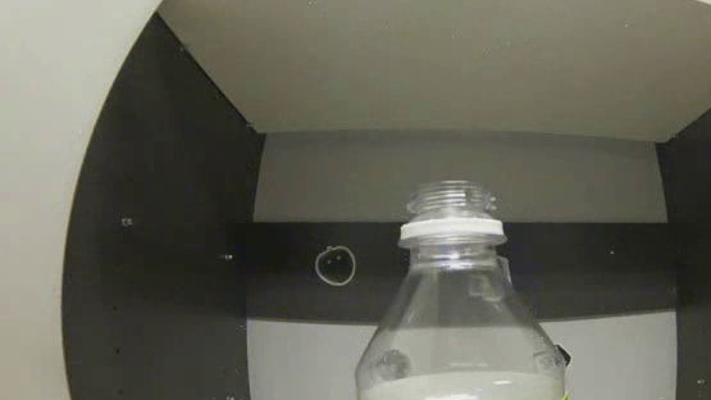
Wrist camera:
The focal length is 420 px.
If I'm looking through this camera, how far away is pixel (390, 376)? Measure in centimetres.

It's about 9.8 cm away.

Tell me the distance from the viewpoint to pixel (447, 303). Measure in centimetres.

Around 10.5 cm.

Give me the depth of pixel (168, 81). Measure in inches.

10.5 in.

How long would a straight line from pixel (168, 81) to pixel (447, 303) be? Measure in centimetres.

Looks like 26.4 cm.

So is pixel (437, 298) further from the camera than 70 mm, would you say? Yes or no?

yes

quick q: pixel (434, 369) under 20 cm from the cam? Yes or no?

yes

